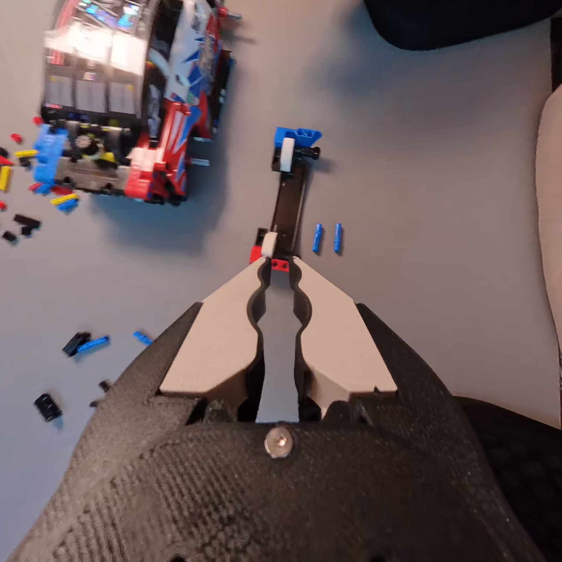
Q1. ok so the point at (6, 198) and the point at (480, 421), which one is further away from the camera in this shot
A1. the point at (6, 198)

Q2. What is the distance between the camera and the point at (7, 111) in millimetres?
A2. 236mm

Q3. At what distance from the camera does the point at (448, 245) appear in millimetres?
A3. 201mm

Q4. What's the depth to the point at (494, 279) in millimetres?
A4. 195mm

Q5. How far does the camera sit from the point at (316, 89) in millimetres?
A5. 225mm

